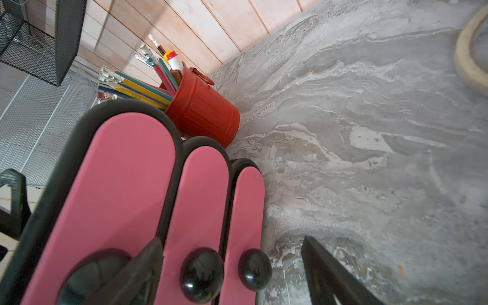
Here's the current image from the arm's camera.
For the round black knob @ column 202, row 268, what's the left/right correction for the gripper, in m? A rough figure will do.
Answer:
Roughly 0.02 m to the left.
